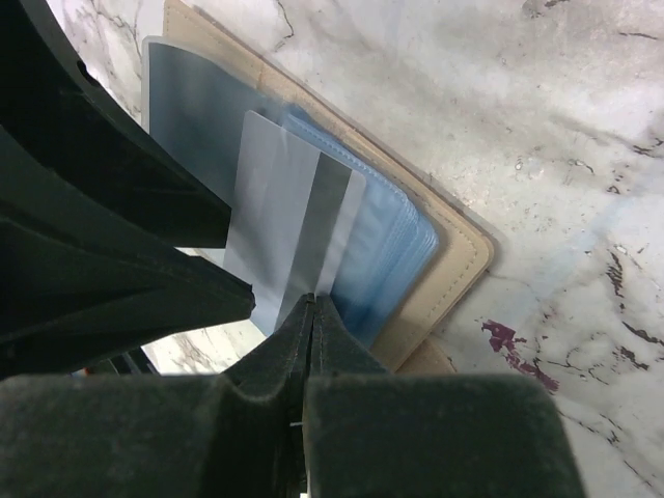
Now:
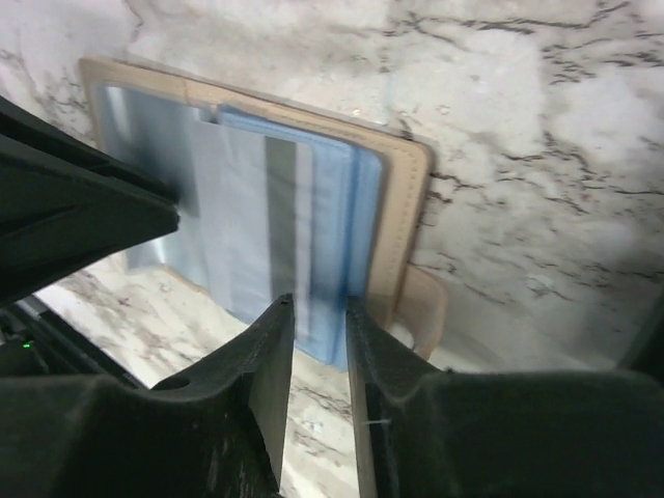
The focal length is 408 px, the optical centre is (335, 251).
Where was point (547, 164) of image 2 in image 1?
out of view
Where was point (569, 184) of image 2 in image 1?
out of view
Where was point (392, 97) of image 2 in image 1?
[613, 224]
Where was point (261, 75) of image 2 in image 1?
[432, 139]
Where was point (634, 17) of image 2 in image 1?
out of view
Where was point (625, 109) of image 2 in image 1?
out of view
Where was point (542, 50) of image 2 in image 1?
out of view
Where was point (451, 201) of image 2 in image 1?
[649, 369]
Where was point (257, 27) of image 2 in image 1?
[447, 85]
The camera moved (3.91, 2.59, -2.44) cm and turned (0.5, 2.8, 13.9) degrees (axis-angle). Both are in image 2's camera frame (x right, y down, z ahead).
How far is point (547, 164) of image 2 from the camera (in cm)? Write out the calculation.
In image 1: out of view, so can't triangulate
Depth ≈ 10.6 cm
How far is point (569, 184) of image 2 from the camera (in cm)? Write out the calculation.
In image 1: out of view, so can't triangulate
Depth ≈ 10.5 cm
